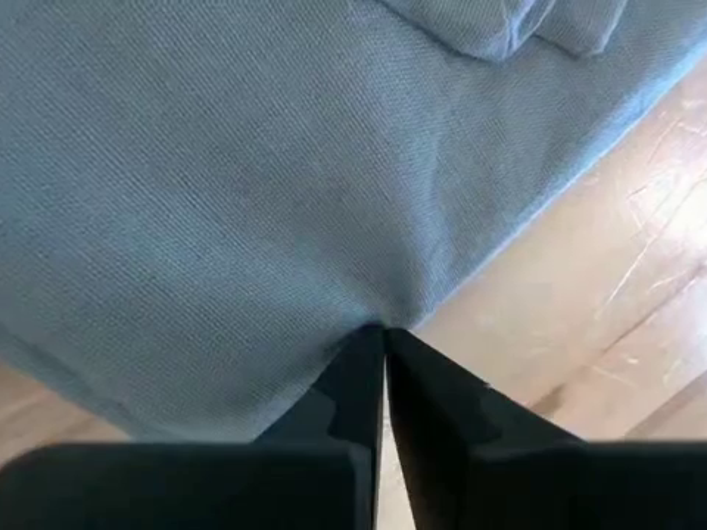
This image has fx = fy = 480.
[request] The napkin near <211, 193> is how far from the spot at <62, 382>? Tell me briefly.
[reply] Somewhere around 4.3 cm.
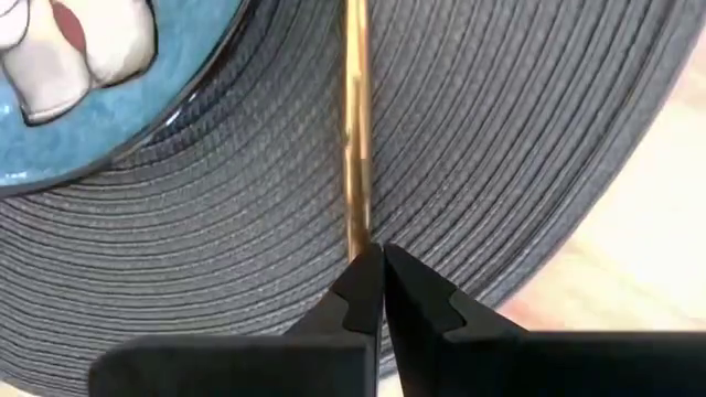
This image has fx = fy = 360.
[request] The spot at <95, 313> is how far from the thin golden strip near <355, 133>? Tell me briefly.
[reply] Somewhere around 13.2 cm.
